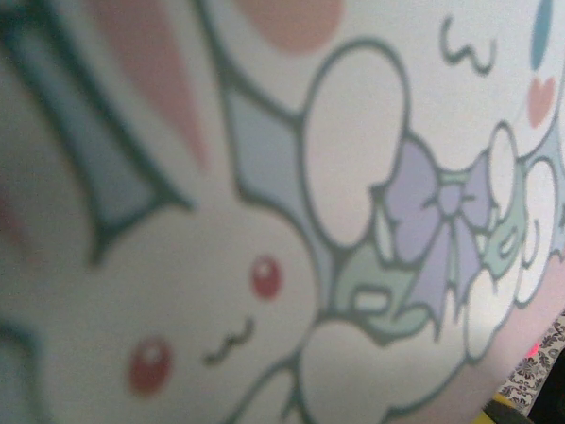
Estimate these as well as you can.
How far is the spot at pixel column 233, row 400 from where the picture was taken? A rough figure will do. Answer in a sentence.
The spot at pixel column 233, row 400 has a depth from the camera of 4cm.
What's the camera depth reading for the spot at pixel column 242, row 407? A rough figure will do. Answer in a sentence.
The estimated depth of the spot at pixel column 242, row 407 from the camera is 4cm.
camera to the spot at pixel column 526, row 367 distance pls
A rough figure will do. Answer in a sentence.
In camera coordinates, the spot at pixel column 526, row 367 has a depth of 53cm.
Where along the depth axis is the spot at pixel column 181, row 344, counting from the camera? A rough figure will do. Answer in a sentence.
From the viewpoint of this photo, the spot at pixel column 181, row 344 is 3cm away.
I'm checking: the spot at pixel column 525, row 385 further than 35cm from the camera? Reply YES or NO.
YES.
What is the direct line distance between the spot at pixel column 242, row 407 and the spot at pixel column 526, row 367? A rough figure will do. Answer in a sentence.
The vector from the spot at pixel column 242, row 407 to the spot at pixel column 526, row 367 has a length of 64cm.
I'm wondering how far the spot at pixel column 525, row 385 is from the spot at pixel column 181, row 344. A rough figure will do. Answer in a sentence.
As the crow flies, the spot at pixel column 181, row 344 to the spot at pixel column 525, row 385 is 65cm.
